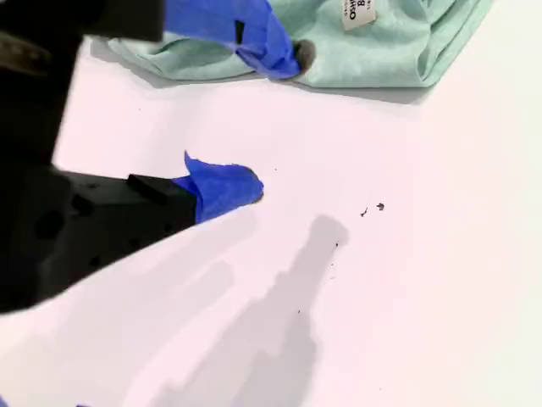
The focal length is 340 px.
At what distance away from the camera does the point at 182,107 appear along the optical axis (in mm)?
216

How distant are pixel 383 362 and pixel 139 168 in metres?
0.171

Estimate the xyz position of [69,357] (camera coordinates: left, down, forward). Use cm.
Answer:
(10.5, 7.7, 17.0)

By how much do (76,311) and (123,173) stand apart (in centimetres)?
8.4

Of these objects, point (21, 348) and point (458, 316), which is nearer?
point (458, 316)

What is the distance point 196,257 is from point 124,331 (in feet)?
0.170

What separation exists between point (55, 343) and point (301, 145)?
16.9 centimetres

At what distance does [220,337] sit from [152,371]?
36mm

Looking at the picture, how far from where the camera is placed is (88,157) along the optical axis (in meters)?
0.220

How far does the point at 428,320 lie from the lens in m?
0.132

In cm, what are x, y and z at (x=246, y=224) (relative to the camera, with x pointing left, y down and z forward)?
(1.4, 0.8, 17.5)

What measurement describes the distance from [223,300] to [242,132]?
9.6 centimetres

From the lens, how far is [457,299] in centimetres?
13.2

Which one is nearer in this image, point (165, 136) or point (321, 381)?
point (321, 381)

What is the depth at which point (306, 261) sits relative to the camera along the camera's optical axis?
0.158 meters

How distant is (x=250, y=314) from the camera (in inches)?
6.08

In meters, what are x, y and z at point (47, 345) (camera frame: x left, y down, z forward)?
(0.120, 0.073, 0.175)

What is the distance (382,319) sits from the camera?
0.449ft

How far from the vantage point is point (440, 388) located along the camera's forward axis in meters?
0.122

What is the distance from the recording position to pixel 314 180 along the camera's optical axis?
0.569ft

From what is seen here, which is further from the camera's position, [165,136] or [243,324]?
[165,136]
